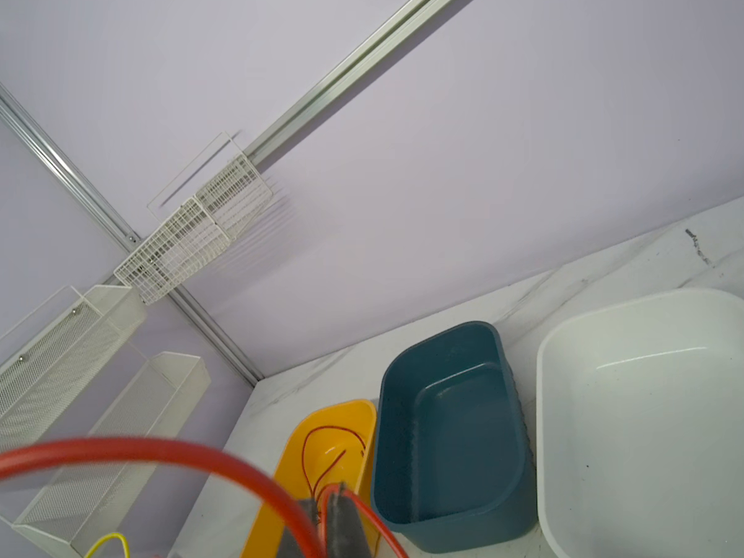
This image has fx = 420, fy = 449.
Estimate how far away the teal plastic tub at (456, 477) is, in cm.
48.1
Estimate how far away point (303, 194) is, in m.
0.716
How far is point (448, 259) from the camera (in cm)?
69.5
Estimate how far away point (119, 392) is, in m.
0.796
